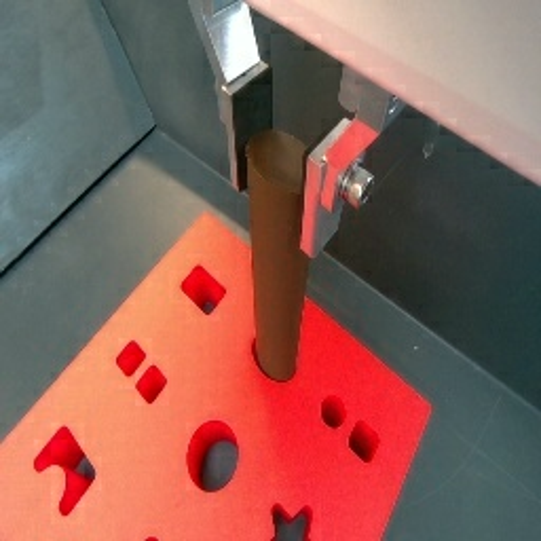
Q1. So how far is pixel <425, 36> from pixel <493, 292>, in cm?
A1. 26.0 centimetres

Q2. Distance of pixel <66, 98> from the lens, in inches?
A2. 15.0 inches

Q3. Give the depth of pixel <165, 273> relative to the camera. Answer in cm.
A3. 28.7 centimetres

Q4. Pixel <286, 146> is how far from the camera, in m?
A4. 0.142 metres

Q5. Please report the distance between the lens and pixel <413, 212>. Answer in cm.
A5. 27.8 centimetres

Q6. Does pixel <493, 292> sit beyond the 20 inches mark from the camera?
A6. no

